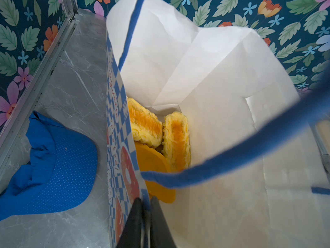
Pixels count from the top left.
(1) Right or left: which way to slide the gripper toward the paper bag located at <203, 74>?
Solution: right
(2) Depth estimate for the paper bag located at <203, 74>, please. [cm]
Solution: approximately 23.2 cm
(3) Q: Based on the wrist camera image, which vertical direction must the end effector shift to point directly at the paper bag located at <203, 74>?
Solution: up
